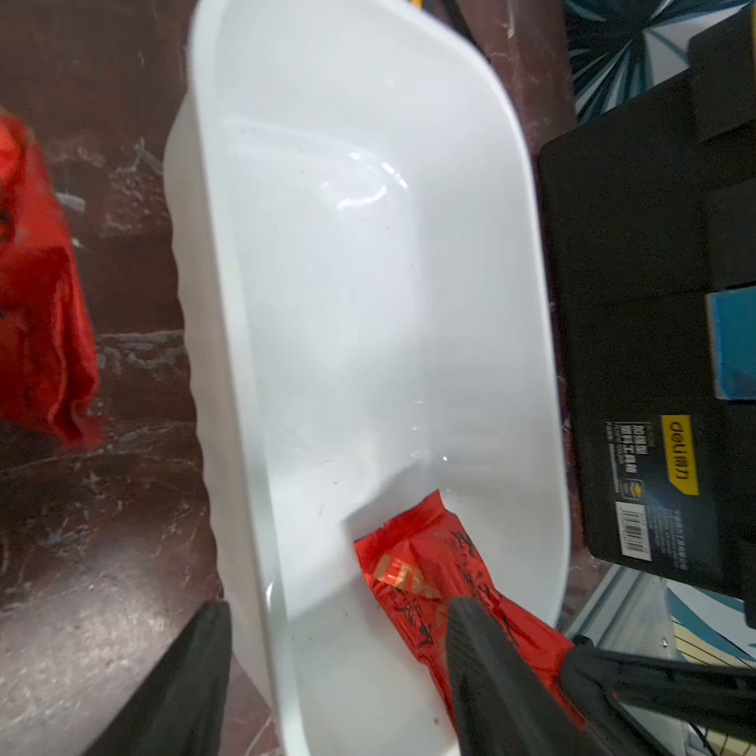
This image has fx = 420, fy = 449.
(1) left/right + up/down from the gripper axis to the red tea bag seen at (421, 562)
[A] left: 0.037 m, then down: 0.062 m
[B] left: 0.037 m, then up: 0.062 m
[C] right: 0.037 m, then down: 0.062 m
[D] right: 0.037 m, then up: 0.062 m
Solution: [C] right: 0.037 m, then down: 0.062 m
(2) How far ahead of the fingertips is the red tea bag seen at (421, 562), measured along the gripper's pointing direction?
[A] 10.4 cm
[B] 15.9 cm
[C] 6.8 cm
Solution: [C] 6.8 cm
